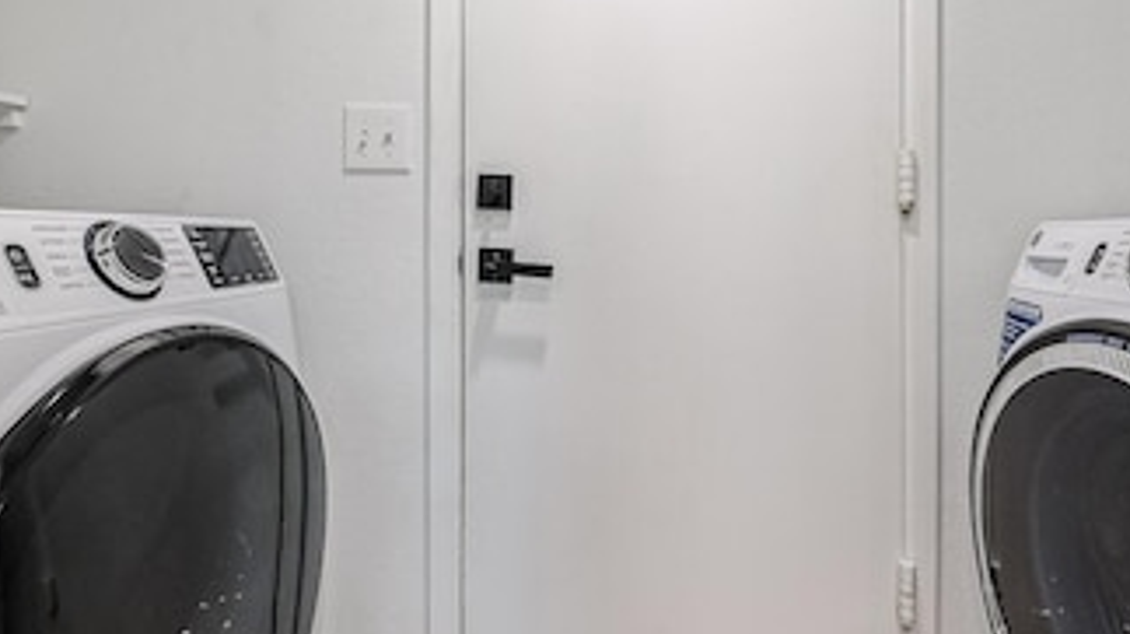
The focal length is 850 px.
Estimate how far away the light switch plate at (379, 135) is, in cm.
145.1
